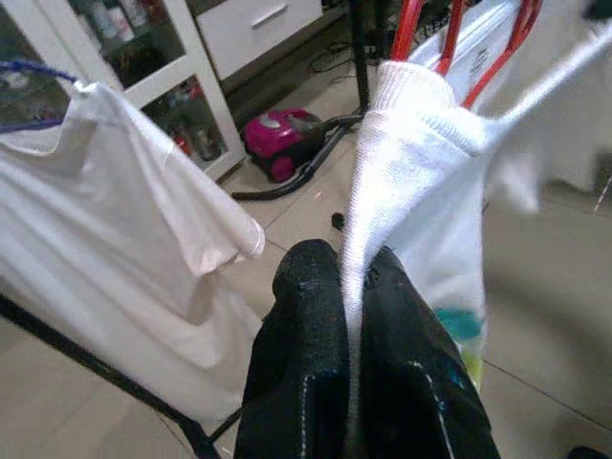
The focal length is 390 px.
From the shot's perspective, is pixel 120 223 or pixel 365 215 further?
pixel 120 223

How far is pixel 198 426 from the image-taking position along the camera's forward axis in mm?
846

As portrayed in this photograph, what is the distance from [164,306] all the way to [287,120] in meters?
0.92

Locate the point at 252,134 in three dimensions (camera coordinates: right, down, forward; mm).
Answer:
(-190, -345, 1347)

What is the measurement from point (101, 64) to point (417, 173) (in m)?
1.14

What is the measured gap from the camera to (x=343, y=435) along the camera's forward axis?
63 mm

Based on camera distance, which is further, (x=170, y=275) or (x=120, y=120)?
(x=170, y=275)

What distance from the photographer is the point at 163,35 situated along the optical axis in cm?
111.0

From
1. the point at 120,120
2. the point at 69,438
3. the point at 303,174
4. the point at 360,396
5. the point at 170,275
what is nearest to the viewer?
the point at 360,396

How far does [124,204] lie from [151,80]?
78.2cm

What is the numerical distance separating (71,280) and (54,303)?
0.06 m

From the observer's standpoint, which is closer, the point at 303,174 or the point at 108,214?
the point at 108,214

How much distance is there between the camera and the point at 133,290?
0.57 meters

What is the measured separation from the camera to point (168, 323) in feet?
2.07

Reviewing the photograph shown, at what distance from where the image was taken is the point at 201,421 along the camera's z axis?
85.0 centimetres

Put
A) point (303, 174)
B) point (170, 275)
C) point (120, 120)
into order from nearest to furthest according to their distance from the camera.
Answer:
point (120, 120)
point (170, 275)
point (303, 174)

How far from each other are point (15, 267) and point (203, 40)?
93.2 cm

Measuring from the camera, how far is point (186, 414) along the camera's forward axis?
2.703 ft

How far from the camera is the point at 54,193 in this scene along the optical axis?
0.45 meters

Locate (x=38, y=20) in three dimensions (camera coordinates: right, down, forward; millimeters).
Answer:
(-598, -478, 864)

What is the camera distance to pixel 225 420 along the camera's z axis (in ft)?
2.80

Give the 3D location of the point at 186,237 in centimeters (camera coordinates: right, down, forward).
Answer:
(-15.0, 0.5, 48.5)

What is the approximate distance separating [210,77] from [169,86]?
6.00 inches
